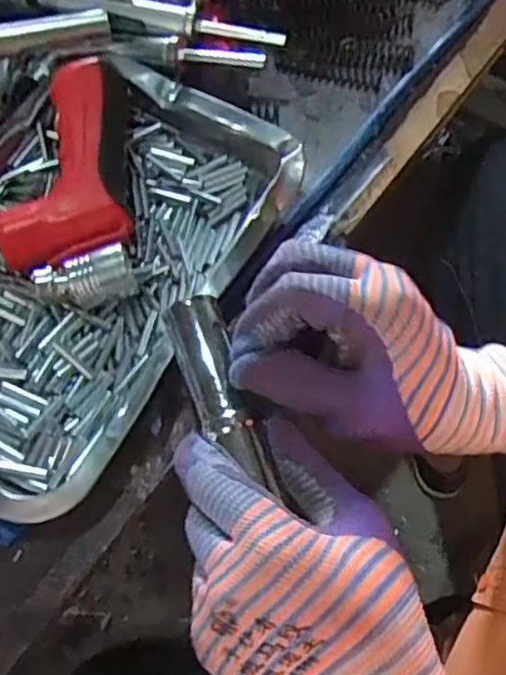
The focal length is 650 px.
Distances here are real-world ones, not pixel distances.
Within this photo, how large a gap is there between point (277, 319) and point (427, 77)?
0.279 metres

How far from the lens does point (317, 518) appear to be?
262 mm

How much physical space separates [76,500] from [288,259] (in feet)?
0.505

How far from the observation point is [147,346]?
0.371 meters

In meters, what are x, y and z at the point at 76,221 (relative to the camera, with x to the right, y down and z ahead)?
(-0.096, -0.063, 0.371)

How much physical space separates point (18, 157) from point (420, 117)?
26.1 cm

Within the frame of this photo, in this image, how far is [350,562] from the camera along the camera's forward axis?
238mm

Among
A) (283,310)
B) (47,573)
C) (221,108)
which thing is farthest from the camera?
(221,108)

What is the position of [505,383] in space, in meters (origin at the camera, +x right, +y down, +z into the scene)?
(0.120, 0.022, 0.300)

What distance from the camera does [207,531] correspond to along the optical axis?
10.09 inches

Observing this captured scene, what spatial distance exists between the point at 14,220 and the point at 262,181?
0.145 metres

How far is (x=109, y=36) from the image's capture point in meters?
0.436

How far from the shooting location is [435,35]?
0.474 metres

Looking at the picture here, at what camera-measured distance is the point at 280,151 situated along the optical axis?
0.391 m

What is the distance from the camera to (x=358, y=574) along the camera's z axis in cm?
23.5

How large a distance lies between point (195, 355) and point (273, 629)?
12.9 cm

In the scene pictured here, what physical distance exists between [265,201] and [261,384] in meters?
0.138

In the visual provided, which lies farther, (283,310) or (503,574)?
(503,574)

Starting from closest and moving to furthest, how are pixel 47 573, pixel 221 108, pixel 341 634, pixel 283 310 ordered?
pixel 341 634
pixel 283 310
pixel 47 573
pixel 221 108

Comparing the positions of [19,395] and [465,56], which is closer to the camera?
[19,395]

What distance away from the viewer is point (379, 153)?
1.412 feet

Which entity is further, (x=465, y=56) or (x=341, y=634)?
(x=465, y=56)

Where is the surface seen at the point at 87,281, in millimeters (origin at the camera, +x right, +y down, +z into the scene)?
(-89, -30, 365)
